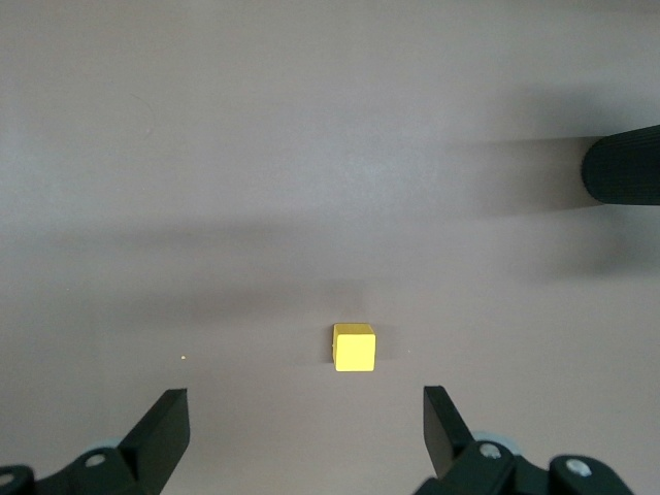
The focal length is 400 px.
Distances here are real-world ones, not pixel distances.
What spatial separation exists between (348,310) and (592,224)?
36.9 cm

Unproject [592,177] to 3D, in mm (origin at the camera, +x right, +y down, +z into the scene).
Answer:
(350, -96, 532)

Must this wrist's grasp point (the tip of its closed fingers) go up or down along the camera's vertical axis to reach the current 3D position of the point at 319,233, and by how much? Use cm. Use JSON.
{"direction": "up", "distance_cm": 8.1}

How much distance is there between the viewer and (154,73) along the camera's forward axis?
49.2 centimetres

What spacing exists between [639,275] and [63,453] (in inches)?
33.80

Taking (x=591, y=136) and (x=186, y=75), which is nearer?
(x=186, y=75)

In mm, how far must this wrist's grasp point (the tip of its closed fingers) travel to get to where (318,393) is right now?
427

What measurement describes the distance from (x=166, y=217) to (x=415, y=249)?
333mm

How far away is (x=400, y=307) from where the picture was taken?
21.96 inches

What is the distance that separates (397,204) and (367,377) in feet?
0.814

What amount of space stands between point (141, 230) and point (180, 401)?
1.399ft

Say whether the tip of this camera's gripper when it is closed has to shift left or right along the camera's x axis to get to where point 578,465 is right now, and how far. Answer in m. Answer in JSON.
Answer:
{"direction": "right", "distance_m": 0.070}

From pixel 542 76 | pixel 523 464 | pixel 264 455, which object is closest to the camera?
pixel 523 464

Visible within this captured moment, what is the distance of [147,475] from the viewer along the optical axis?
11.7cm

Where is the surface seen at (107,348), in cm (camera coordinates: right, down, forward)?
(-30.2, 13.3, 53.2)

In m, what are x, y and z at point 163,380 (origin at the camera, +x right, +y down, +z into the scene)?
(-0.232, 0.180, 0.544)

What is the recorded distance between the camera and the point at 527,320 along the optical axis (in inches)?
22.63

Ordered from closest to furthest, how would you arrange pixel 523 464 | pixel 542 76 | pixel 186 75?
pixel 523 464 < pixel 186 75 < pixel 542 76

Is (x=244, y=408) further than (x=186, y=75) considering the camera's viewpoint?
Yes

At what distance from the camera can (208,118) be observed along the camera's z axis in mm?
504

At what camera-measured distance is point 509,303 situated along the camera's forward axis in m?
0.569

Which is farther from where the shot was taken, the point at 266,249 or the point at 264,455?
the point at 264,455

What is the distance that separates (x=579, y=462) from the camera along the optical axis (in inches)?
3.78

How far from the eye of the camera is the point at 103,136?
0.497 metres

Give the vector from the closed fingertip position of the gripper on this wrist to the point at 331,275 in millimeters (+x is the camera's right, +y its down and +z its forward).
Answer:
(10, -23, 380)

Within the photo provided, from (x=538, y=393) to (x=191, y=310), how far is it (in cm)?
51.8

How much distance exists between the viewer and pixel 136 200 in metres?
0.510
